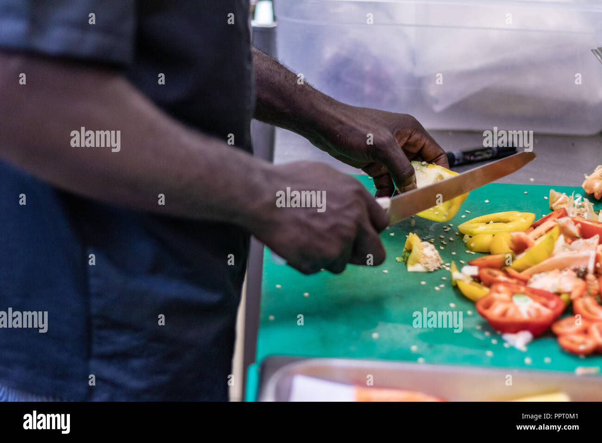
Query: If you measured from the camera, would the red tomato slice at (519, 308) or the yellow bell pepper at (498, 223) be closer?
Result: the red tomato slice
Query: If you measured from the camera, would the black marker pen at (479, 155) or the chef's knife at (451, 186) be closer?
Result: the chef's knife
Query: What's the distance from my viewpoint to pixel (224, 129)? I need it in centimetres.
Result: approx. 82.5cm
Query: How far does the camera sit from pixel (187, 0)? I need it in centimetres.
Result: approx. 76.2cm
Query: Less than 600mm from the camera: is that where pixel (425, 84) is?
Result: no
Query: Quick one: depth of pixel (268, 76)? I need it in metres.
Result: approx. 1.050m
